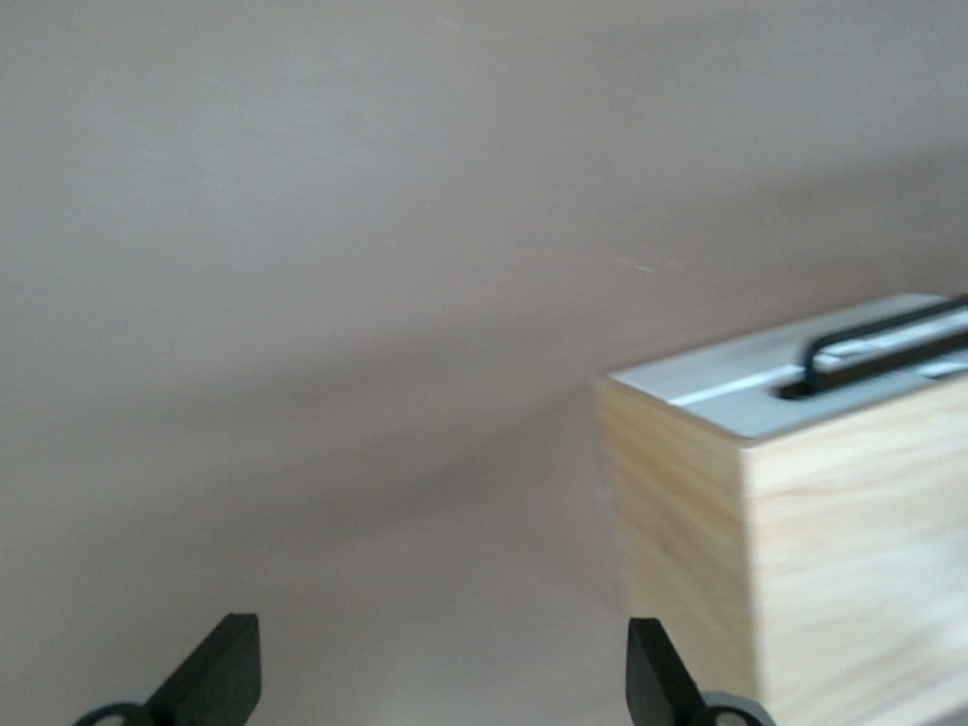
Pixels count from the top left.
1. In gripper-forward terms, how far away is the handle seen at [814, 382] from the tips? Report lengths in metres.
0.267 metres.
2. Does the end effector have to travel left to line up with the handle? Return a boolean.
false
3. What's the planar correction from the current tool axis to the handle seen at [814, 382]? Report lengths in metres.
0.235 metres to the right, 0.047 metres up.
